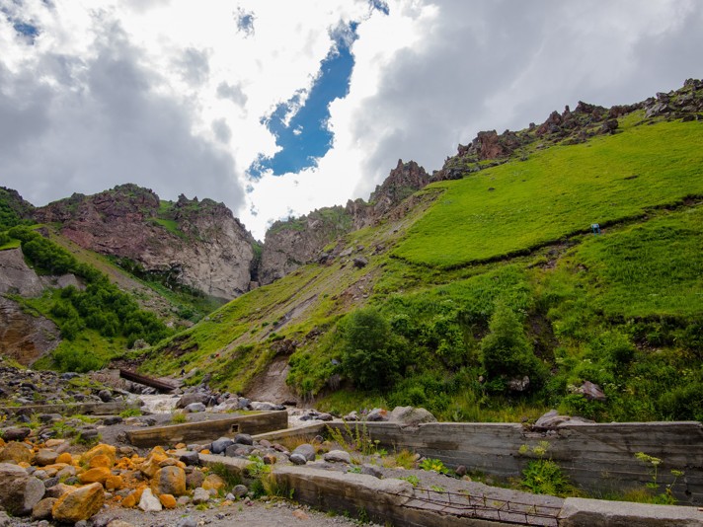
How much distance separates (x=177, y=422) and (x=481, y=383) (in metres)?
12.4

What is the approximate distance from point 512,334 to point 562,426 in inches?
220

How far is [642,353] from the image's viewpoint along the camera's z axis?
41.4 ft

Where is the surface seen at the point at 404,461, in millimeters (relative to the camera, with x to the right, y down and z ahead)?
(1696, 6321, 11078)

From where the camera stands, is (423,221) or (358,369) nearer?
(358,369)

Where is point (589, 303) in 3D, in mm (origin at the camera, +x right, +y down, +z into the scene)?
(12039, 2025, 17399)

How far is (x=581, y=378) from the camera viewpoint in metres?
12.8

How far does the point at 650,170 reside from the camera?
127 ft

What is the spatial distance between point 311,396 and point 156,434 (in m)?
12.1

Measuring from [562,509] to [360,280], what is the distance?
33.0 metres

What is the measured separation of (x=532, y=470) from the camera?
30.7 feet

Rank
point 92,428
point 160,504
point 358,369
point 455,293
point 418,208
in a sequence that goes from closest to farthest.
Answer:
point 160,504 < point 92,428 < point 358,369 < point 455,293 < point 418,208

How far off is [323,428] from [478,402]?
257 inches

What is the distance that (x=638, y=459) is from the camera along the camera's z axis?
8.20 m

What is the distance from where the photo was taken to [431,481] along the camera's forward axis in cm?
895

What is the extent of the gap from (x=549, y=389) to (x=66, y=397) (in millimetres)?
24387

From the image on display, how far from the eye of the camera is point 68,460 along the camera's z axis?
25.9 ft

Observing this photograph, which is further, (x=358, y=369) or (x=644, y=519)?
(x=358, y=369)

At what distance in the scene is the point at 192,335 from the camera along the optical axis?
186ft

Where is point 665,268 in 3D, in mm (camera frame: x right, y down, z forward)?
(16324, 291, 17847)

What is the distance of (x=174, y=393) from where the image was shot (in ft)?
111

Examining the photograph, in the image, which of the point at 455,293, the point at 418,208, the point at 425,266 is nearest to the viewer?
the point at 455,293

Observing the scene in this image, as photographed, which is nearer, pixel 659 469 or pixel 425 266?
pixel 659 469
